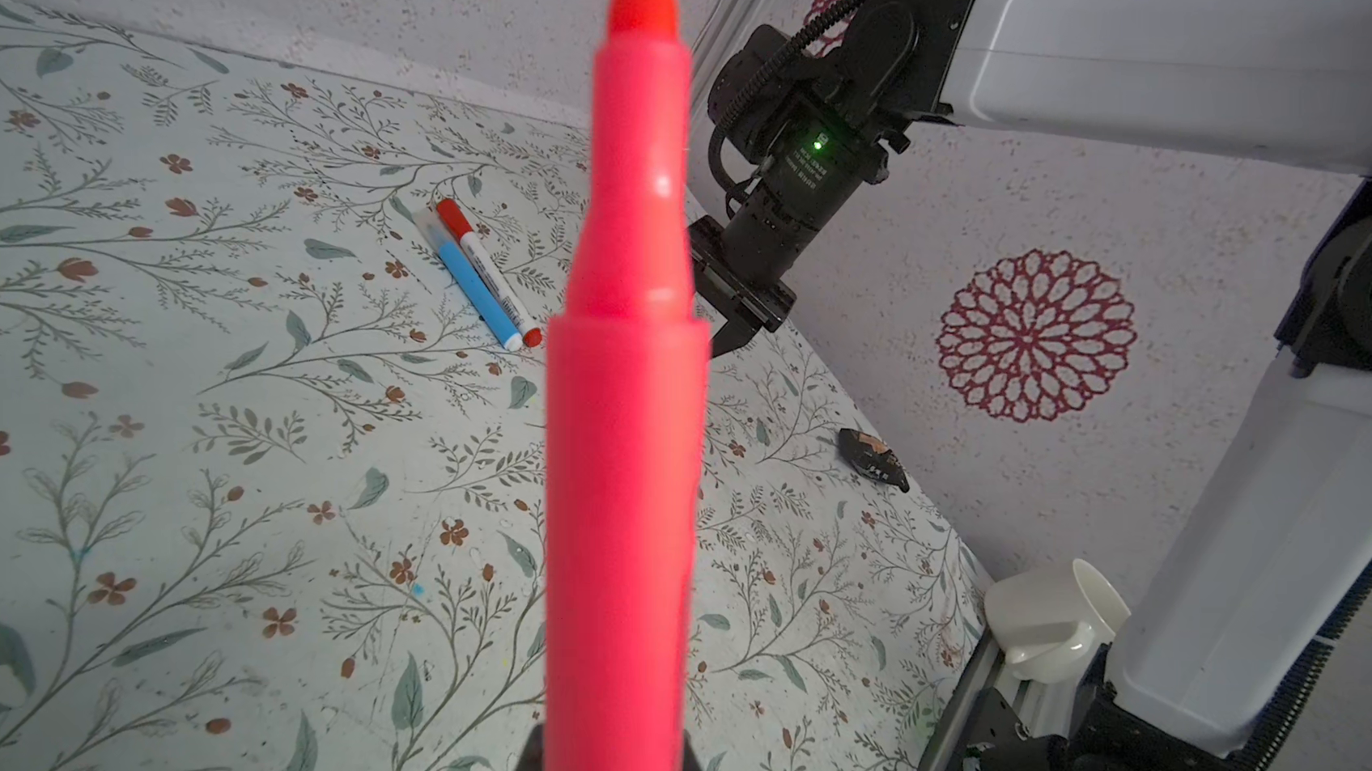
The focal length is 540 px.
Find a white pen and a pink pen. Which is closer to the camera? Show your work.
White pen: at (448, 208), depth ≈ 45.1 cm
Pink pen: at (605, 440), depth ≈ 4.8 cm
Comparison: 4.8 < 45.1
Closer to the camera: pink pen
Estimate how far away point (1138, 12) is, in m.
0.250
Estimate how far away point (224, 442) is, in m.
0.276
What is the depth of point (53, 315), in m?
0.268
